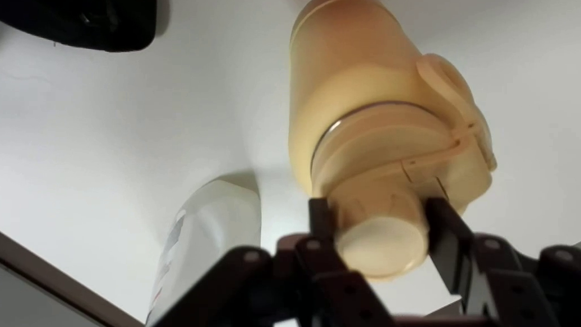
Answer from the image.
### The bottle @ column 350, row 71 is less than 100 millimeters from camera, true? True or false?
False

### How far is the bottle @ column 350, row 71 away from pixel column 160, row 307? I need it in millimetres.
295

### Estimate depth: pixel column 379, row 241. I need it in millimetres.
152

